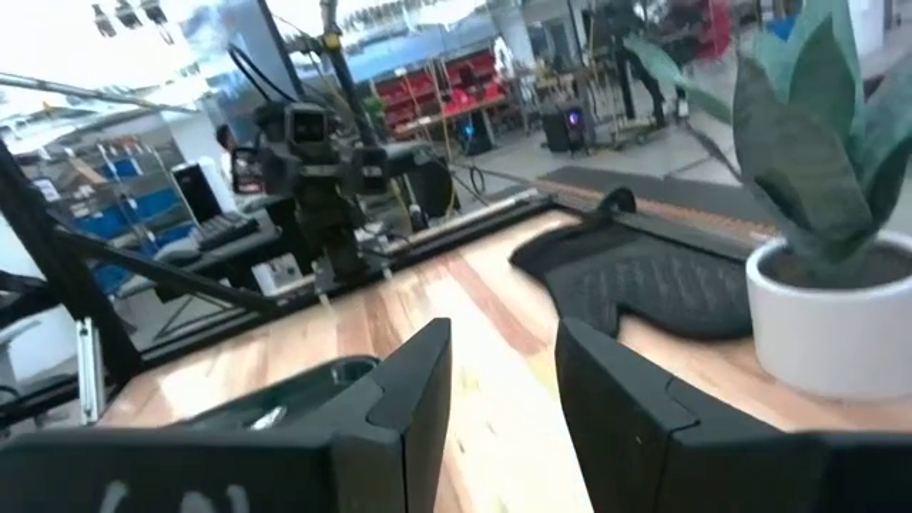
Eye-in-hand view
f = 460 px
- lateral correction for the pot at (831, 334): Right.
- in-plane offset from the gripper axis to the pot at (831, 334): Right: 211 mm, down: 82 mm.
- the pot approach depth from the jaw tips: 143 mm.
